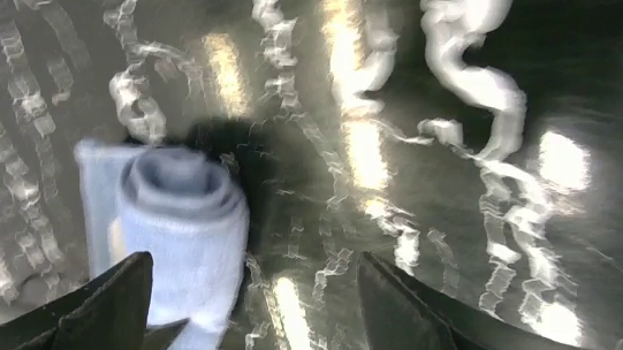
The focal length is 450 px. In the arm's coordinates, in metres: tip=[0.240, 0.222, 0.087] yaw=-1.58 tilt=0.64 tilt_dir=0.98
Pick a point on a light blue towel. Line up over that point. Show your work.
Light blue towel: pixel (164, 202)
Going straight down, the gripper lands at: (344, 172)
Offset right in the picture ≈ -0.067 m
Offset up in the picture ≈ -0.013 m
Picture right, in the arm's axes = (cos(yaw), sin(yaw)) = (cos(-1.58), sin(-1.58)) = (-0.009, -1.000)
Picture up, in the arm's axes = (-sin(yaw), cos(yaw)) = (1.000, -0.009)
Move = offset right × picture right + offset up × picture up = -0.067 × (-0.009, -1.000) + (-0.013) × (1.000, -0.009) = (-0.012, 0.067) m
New position = tip + move = (0.240, 0.222) + (-0.012, 0.067) = (0.228, 0.289) m
Distance to move = √((-0.012)² + 0.067²) = 0.068 m
Lined up before the move (within 0.02 m)? 0.068 ≥ 0.02, so no
